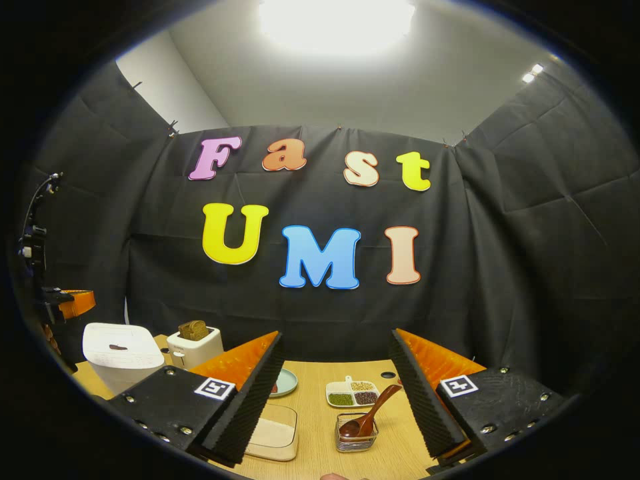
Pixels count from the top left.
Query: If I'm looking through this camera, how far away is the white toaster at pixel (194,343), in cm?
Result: about 48.4 centimetres
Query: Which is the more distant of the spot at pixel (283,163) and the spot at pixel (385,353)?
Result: the spot at pixel (283,163)
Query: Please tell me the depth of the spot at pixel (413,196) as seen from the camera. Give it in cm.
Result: about 105.0 centimetres
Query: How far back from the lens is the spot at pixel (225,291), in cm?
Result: about 88.9 centimetres
